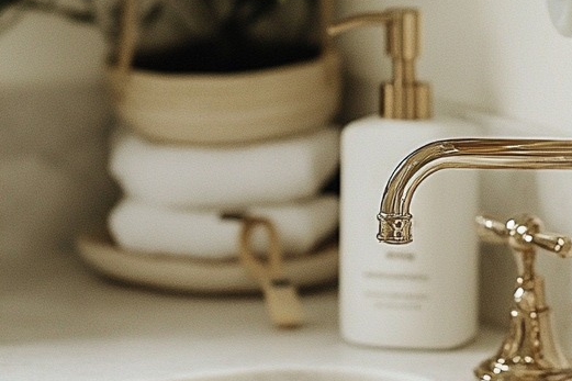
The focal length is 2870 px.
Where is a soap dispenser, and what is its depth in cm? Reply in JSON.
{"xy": [444, 210], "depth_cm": 160.3}
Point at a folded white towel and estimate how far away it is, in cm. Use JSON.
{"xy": [220, 228], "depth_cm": 175.6}
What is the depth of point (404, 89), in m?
1.621
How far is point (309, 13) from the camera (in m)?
1.889
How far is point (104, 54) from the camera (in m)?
1.871
